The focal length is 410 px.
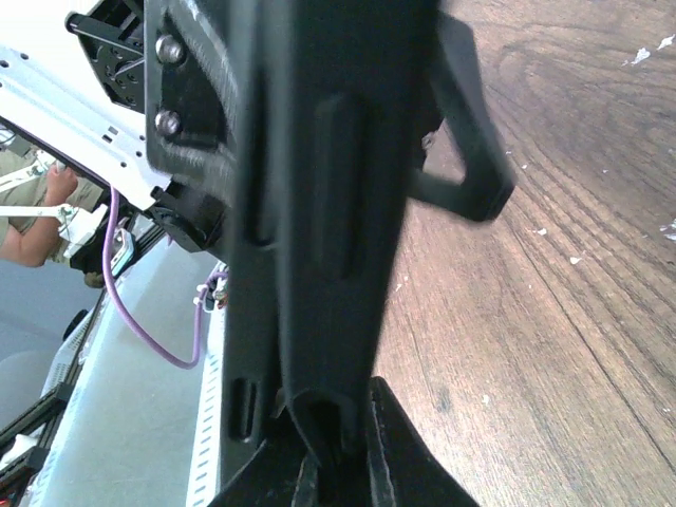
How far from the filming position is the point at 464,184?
0.120m

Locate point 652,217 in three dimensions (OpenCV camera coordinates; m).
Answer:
(0.187, -0.021, 0.241)

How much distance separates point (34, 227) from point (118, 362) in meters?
0.934

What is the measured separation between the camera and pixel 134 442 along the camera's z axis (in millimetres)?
482

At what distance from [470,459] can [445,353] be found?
0.069 metres

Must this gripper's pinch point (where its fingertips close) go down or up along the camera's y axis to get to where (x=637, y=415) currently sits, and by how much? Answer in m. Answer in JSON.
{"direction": "down", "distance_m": 0.043}

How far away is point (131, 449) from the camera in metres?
0.479

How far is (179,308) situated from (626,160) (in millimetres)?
562

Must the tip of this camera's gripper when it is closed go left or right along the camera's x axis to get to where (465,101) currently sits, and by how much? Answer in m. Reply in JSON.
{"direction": "right", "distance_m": 0.036}

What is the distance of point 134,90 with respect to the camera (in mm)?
250

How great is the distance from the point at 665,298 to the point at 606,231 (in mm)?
55

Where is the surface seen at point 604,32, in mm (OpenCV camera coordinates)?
(230, -189, 349)

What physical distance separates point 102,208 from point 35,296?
233.3 centimetres

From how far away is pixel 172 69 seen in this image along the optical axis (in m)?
0.118

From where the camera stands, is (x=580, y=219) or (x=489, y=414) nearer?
(x=489, y=414)

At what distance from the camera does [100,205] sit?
4.578 ft

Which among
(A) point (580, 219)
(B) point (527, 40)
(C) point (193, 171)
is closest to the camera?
(C) point (193, 171)

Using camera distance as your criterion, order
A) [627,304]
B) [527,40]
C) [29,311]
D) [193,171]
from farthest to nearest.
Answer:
1. [29,311]
2. [527,40]
3. [627,304]
4. [193,171]

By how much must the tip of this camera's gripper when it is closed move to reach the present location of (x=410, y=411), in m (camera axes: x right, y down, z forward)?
(0.048, 0.071, 0.179)

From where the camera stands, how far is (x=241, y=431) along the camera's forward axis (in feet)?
0.224

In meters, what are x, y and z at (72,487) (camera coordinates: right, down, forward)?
(-0.338, 0.300, 0.523)

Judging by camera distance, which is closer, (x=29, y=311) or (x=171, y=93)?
(x=171, y=93)

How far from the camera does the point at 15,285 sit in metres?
3.010

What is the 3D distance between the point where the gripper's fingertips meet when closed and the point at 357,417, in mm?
34

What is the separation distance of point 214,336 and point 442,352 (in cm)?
30.6

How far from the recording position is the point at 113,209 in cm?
42.3

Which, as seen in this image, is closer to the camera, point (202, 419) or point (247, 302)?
point (247, 302)
